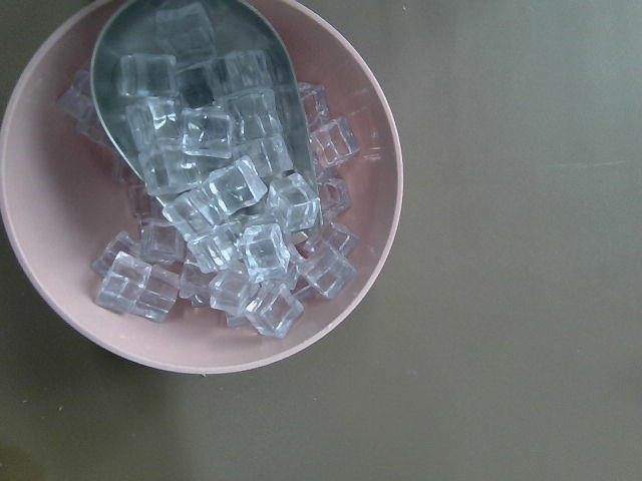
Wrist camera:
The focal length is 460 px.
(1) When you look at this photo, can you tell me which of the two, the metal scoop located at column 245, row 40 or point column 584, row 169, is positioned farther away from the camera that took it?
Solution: The more distant is point column 584, row 169.
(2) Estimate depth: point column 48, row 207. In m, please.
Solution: It's about 0.249 m away.
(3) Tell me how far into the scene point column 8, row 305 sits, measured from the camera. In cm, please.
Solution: It's roughly 31.1 cm from the lens.
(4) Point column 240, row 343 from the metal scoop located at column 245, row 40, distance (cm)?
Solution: Looks like 16.5 cm.
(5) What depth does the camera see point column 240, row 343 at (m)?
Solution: Roughly 0.269 m from the viewpoint.
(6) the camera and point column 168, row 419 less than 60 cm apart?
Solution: Yes
